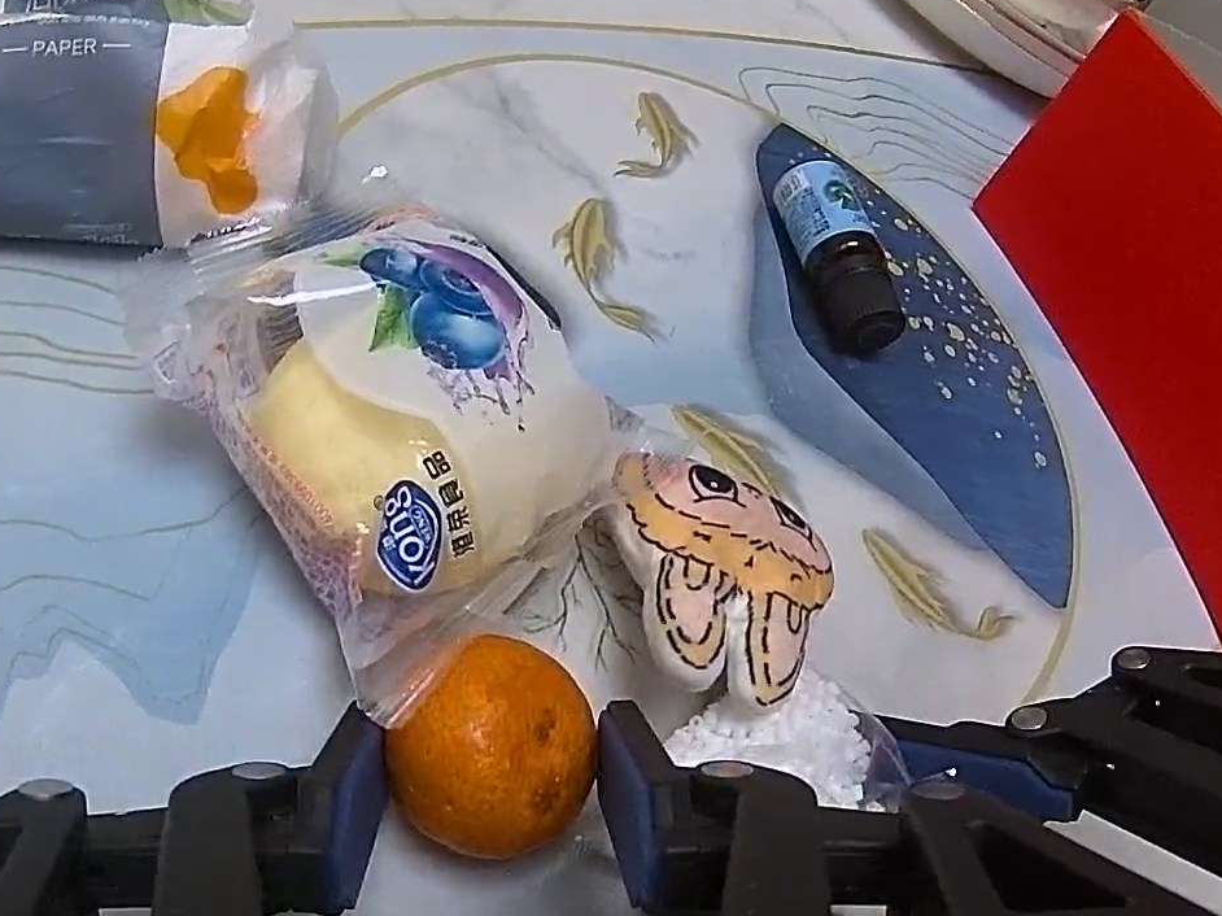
Suppose a light puff of air blows the tissue pack slightly toward the camera's right. Do the tissue pack and the orange at x=491, y=746 end up further apart or closer together?

Closer together

If you flipped this picture across its vertical axis, on which side of the small dark bottle at x=841, y=253 would the tissue pack be: right or left?

Right

Say someone nudges the small dark bottle at x=841, y=253 straight toward the middle of the picture. Would it slide right or left?

Left

If the plush face toy were shoved sideways into the orange at x=491, y=746, which side of the plush face toy would take the hit, right or left, as the camera sees it?

Left

